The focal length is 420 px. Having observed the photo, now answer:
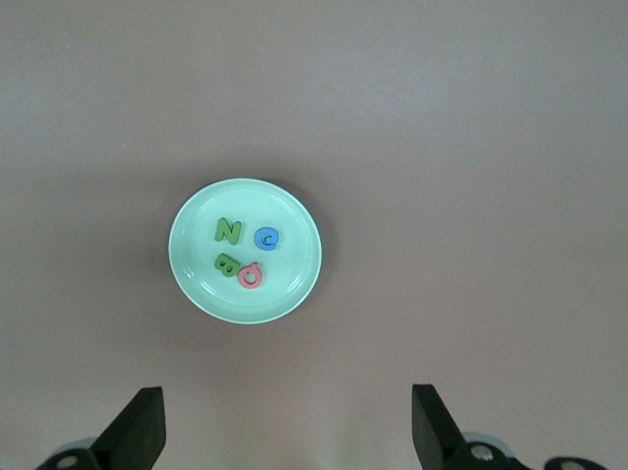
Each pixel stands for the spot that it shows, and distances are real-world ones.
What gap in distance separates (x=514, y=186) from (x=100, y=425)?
2.290ft

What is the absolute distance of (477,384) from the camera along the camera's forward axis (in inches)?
24.35

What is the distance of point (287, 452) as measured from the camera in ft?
2.135

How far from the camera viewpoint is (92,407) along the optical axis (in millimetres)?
633

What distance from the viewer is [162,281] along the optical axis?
0.581 meters

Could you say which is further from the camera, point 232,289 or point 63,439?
point 63,439

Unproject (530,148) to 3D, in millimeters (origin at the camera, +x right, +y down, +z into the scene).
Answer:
(277, -110, 533)

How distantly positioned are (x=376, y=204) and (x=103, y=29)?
0.396 m

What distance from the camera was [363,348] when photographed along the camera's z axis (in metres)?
0.605

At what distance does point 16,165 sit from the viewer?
542mm

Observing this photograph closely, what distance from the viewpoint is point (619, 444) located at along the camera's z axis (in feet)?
2.112

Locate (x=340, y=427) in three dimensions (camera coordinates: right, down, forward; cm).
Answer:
(4.0, 29.6, 63.9)

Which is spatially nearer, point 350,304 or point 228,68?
point 228,68

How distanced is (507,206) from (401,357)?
0.258 m

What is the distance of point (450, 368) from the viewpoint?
0.612m

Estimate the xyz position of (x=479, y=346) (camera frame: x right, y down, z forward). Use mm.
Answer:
(240, 161, 602)

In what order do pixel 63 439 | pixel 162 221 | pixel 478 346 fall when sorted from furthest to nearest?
pixel 63 439 > pixel 478 346 > pixel 162 221

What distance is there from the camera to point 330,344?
23.79 inches

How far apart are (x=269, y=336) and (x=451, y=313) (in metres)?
0.261

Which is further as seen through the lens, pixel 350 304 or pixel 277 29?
pixel 350 304

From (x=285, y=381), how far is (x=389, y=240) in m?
0.260

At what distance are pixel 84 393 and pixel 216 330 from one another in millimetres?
233

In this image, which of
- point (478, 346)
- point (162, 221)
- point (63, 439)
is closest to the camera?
point (162, 221)
